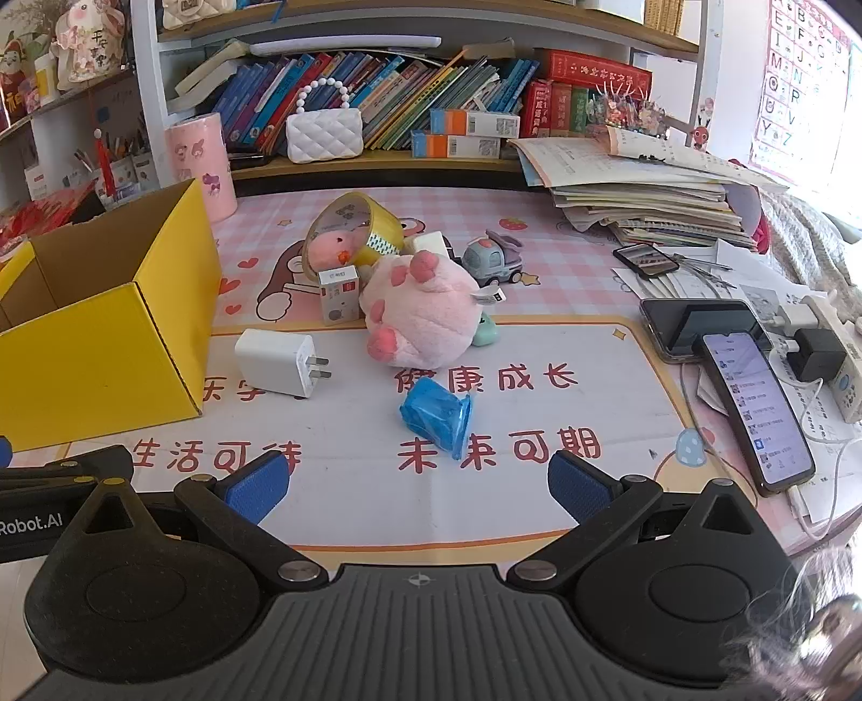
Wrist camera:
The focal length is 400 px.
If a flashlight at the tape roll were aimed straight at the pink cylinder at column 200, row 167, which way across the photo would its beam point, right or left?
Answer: Left.
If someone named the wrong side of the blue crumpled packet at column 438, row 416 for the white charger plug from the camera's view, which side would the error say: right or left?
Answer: Right.
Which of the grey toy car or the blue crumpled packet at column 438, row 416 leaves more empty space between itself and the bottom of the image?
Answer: The grey toy car.
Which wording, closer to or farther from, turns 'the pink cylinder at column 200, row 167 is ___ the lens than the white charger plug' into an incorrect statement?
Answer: Closer to.
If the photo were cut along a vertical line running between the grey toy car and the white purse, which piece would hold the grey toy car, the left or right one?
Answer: Right.
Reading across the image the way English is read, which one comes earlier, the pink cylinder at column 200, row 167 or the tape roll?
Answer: The pink cylinder.
